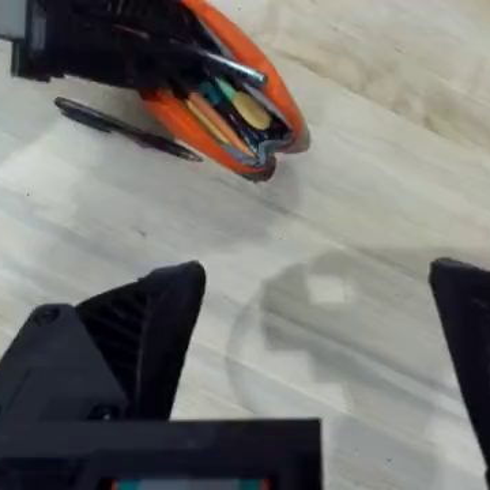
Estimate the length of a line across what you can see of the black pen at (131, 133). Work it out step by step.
Physical span ≈ 14.3 cm
Endpoints: (55, 103), (199, 161)
Apparent span = sqrt((199 - 55)^2 + (161 - 103)^2) = 155 px
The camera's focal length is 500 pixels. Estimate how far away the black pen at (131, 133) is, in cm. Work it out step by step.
Distance from the camera = focal length * physical span / apparent span = 500 * 14.3 / 155 = 46.1 cm
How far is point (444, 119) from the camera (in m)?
0.485
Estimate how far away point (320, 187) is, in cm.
48.1
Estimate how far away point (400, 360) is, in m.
0.480
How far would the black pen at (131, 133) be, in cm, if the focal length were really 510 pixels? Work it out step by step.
Distance from the camera = focal length * physical span / apparent span = 510 * 14.3 / 155 = 47.1 cm
